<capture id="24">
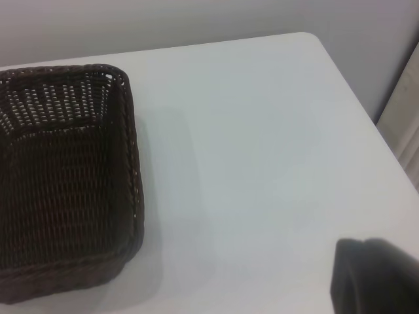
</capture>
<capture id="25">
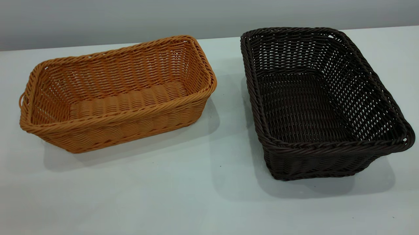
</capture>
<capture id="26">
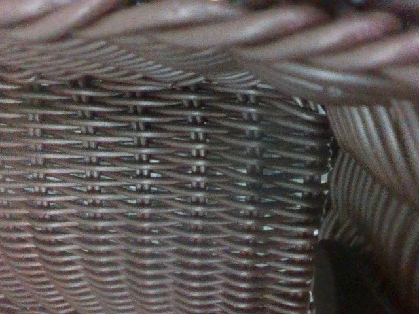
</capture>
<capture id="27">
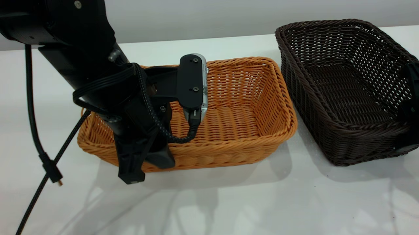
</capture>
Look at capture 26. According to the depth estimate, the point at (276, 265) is 21.9 cm from the camera.
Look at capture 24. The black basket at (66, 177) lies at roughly 53.8 cm from the camera.
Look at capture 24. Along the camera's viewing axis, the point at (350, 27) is 82.4 cm out.
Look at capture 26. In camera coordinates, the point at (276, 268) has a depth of 22.0 cm.
